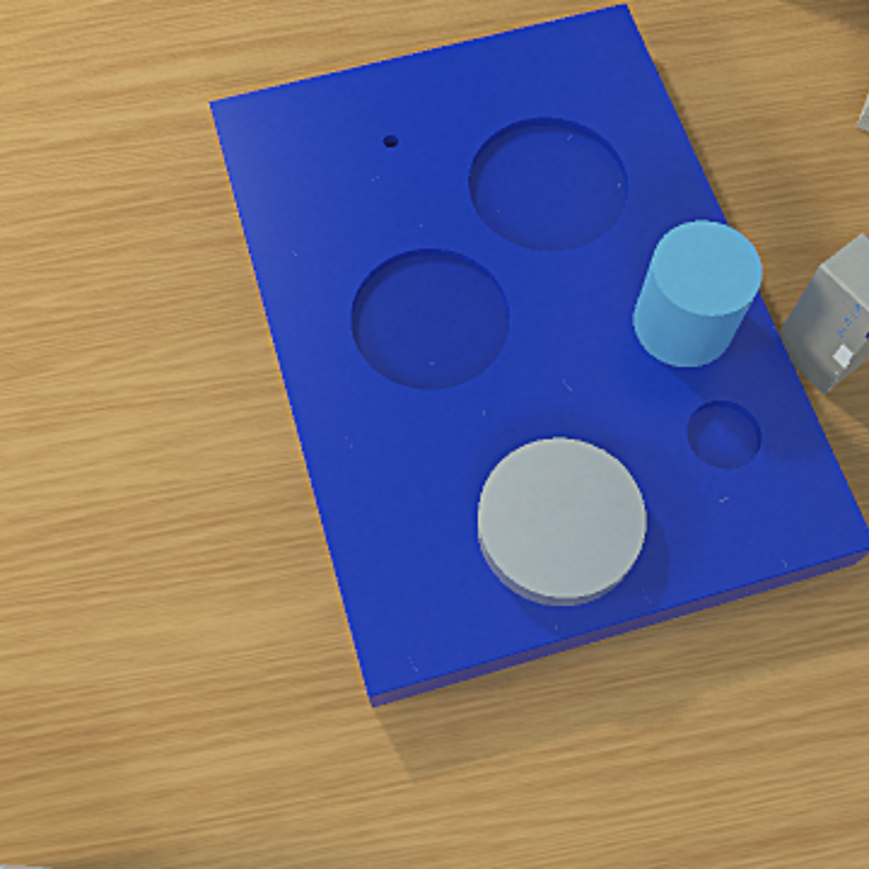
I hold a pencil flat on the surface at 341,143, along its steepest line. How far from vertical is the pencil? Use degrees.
90°
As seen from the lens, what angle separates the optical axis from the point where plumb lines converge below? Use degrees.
22°
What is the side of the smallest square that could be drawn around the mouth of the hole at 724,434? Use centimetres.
2.3 centimetres
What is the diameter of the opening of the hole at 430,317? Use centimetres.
5.1 centimetres
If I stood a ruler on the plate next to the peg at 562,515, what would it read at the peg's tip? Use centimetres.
1.0 centimetres
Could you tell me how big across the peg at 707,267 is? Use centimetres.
3.2 centimetres
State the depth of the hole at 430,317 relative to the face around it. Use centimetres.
0.4 centimetres
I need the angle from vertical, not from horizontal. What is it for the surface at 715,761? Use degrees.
90°
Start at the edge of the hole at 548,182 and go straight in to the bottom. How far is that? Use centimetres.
0.4 centimetres
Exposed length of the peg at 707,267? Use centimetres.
3.4 centimetres
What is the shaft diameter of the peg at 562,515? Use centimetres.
4.8 centimetres
